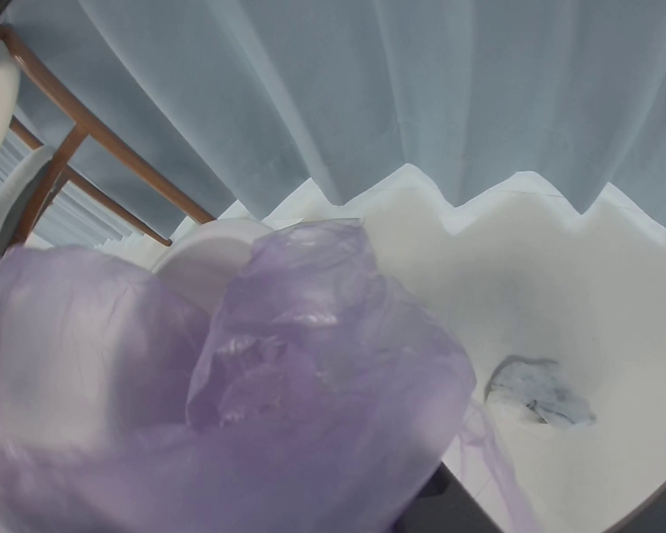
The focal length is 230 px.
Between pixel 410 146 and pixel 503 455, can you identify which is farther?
pixel 410 146

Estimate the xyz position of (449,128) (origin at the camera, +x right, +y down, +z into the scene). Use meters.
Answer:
(0.137, -0.176, 0.241)

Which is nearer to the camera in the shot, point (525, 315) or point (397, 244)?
point (525, 315)

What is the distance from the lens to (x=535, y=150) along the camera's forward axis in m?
0.235

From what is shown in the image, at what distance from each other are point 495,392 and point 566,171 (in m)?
0.336

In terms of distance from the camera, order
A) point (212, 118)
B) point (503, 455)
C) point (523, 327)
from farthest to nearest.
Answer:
point (212, 118) > point (523, 327) > point (503, 455)

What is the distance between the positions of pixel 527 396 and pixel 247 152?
20.74 inches

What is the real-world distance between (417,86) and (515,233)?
0.818 ft

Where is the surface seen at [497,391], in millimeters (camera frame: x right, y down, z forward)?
(191, 144, 203)

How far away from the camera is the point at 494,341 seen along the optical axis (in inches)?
9.23

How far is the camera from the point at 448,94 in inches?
8.23

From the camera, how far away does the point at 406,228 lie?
37.0 cm

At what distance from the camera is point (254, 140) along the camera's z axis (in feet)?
1.184

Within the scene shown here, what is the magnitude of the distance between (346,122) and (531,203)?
317mm

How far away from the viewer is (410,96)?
9.99 inches

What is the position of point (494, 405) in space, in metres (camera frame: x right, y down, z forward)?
(0.185, 0.160, 0.196)

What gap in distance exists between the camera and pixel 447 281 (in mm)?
298

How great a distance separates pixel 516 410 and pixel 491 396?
0.036 meters

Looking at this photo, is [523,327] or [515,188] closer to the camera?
[523,327]

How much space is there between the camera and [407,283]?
0.325 meters

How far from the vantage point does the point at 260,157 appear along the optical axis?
1.262ft

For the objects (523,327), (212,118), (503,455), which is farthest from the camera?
(212,118)

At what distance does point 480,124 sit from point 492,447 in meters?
0.388
